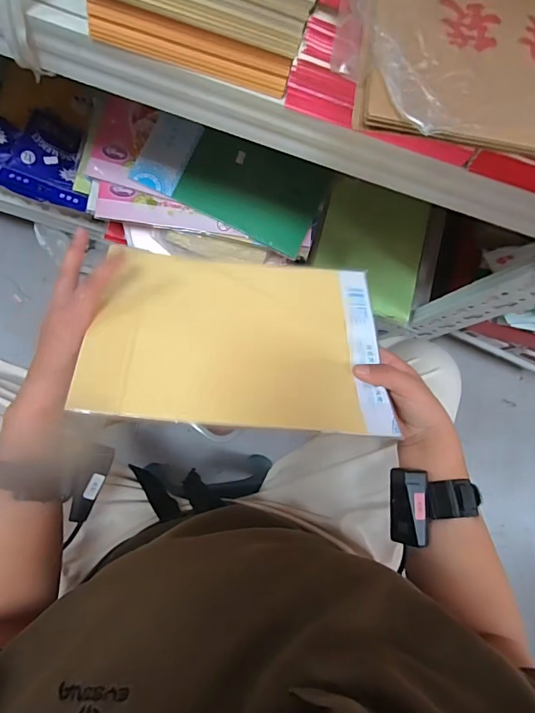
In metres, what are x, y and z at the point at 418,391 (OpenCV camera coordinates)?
(0.150, 0.036, 0.432)

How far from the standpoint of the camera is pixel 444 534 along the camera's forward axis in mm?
415

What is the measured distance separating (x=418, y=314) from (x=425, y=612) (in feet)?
2.155

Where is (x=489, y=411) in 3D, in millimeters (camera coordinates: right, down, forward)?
(558, 140, 1103)

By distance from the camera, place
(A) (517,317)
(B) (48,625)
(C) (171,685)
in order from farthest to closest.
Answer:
1. (A) (517,317)
2. (B) (48,625)
3. (C) (171,685)

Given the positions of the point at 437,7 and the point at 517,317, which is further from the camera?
the point at 517,317

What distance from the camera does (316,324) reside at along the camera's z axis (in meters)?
0.462

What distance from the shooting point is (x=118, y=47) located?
1.248ft

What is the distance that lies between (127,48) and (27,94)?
414mm

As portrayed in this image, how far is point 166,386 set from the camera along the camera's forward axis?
37.8 cm

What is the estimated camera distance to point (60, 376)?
0.366 m

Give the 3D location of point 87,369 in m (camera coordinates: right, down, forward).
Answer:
(-0.158, 0.011, 0.355)

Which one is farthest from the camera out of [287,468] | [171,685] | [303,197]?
[303,197]

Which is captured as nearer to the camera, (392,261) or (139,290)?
(139,290)

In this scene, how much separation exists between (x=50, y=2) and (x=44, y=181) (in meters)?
0.329

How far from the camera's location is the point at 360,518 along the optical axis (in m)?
0.526

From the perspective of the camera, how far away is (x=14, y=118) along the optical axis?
0.667m

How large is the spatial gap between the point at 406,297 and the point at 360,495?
0.465 metres

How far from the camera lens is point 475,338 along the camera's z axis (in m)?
1.028

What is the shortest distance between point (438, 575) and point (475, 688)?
20.2 centimetres

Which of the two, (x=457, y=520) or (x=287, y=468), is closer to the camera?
(x=457, y=520)

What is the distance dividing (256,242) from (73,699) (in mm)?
607

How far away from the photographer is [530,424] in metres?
1.111
